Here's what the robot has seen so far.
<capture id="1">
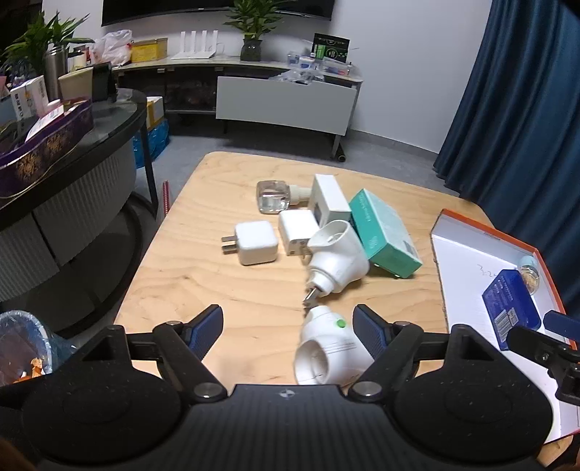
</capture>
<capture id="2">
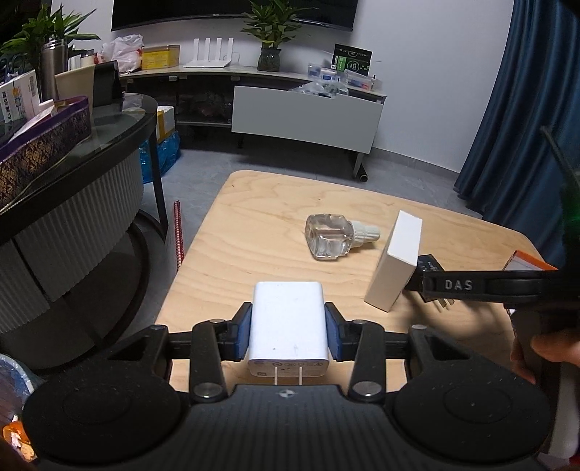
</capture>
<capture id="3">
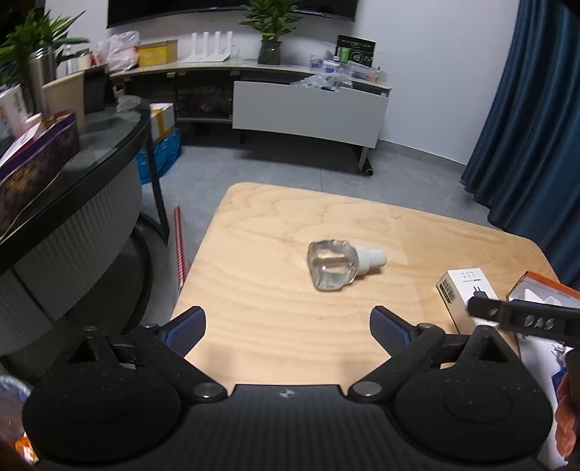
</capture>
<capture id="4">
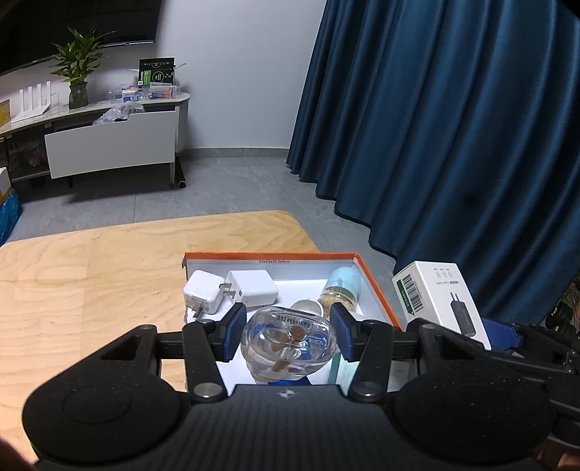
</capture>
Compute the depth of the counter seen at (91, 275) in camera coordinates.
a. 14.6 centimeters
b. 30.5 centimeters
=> b. 30.5 centimeters
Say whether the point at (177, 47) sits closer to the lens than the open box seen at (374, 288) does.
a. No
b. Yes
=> a. No
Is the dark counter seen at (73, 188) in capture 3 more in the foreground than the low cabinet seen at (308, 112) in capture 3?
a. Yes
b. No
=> a. Yes
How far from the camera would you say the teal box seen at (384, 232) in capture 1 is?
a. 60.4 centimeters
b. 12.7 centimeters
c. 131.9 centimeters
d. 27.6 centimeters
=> d. 27.6 centimeters
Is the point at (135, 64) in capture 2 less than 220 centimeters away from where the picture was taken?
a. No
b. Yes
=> b. Yes
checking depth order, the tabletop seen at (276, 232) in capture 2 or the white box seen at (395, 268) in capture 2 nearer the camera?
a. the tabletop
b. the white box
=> b. the white box
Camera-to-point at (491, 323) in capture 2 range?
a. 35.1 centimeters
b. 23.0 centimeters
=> b. 23.0 centimeters
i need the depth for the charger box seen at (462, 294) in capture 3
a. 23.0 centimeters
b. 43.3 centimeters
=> a. 23.0 centimeters
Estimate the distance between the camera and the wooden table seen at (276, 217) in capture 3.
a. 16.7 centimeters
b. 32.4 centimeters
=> b. 32.4 centimeters
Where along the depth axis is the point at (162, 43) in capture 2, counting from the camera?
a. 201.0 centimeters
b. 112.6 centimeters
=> b. 112.6 centimeters
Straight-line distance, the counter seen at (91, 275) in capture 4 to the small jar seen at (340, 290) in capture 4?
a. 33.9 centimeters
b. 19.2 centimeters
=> a. 33.9 centimeters
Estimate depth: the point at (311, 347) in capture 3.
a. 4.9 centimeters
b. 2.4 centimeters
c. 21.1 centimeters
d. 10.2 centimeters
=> c. 21.1 centimeters
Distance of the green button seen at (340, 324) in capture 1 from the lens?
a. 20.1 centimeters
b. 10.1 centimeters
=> a. 20.1 centimeters
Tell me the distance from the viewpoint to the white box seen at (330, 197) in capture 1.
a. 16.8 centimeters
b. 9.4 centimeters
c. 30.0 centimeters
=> c. 30.0 centimeters
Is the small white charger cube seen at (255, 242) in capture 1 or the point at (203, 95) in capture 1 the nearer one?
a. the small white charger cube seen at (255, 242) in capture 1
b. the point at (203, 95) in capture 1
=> a. the small white charger cube seen at (255, 242) in capture 1
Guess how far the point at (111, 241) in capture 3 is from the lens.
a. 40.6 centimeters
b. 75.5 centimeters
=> a. 40.6 centimeters
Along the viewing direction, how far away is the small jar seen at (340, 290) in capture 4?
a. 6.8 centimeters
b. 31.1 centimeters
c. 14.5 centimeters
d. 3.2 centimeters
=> b. 31.1 centimeters
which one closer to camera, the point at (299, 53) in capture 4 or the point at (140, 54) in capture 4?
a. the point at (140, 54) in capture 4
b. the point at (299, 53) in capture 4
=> a. the point at (140, 54) in capture 4
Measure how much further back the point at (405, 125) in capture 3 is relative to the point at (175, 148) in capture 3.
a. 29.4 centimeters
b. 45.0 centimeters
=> a. 29.4 centimeters
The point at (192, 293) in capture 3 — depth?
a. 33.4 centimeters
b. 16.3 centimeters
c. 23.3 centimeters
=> c. 23.3 centimeters
